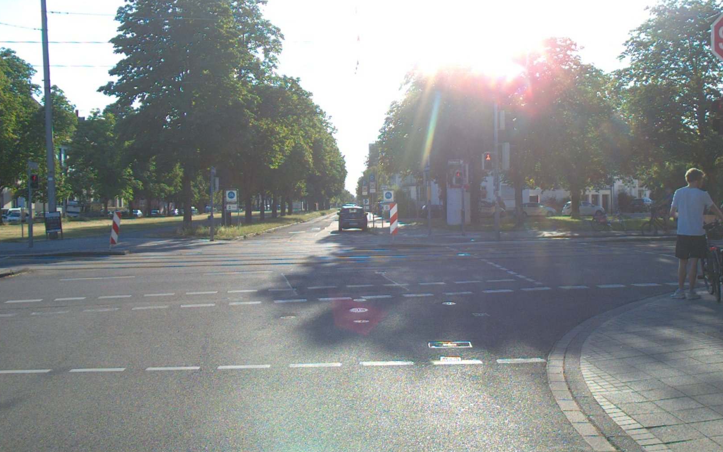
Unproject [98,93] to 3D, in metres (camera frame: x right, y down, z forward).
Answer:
(-13.31, -6.41, 36.84)

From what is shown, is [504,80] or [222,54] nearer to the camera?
[504,80]

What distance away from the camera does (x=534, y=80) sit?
111 ft

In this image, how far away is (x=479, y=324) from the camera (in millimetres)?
9155

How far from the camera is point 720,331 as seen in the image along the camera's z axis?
25.5ft

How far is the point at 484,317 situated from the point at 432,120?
112 ft

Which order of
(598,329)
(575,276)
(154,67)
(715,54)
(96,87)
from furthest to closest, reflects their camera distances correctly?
(154,67) → (96,87) → (575,276) → (715,54) → (598,329)

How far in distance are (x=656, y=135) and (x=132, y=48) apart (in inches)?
1054

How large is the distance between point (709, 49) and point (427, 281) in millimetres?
6190

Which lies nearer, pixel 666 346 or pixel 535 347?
pixel 666 346

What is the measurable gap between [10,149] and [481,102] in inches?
1770

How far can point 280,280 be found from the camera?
14.2m

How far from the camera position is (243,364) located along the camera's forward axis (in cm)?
721

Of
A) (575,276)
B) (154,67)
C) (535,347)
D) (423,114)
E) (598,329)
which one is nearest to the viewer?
(535,347)

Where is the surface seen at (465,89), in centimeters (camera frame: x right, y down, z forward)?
(540, -673, 3690)

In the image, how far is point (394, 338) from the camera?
841cm

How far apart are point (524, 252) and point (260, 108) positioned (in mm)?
30624

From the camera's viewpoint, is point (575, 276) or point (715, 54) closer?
point (715, 54)

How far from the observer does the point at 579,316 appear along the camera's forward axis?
9.62 metres

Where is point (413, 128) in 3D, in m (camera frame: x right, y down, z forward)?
(3.34, -5.98, 46.05)

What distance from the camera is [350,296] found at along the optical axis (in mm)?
11850

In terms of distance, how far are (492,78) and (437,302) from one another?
79.1 ft

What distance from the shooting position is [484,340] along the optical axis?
821cm
